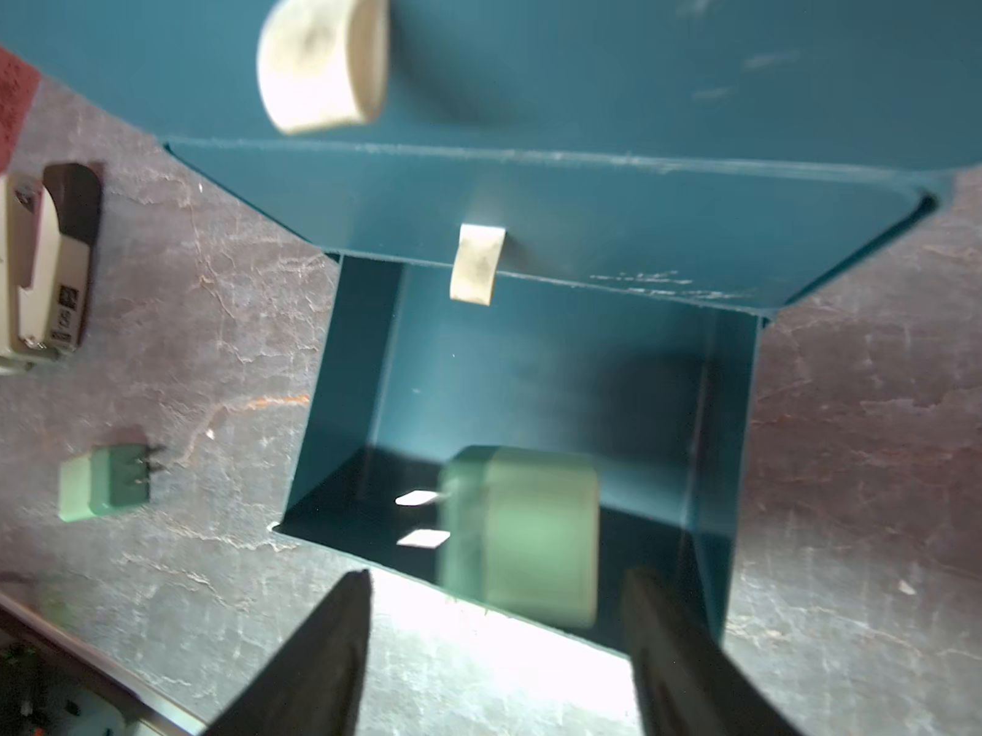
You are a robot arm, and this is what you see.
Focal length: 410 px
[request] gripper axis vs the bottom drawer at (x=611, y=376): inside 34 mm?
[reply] no
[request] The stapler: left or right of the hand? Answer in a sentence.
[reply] To center on the stapler, the arm must translate left.
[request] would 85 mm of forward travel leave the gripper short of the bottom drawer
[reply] yes
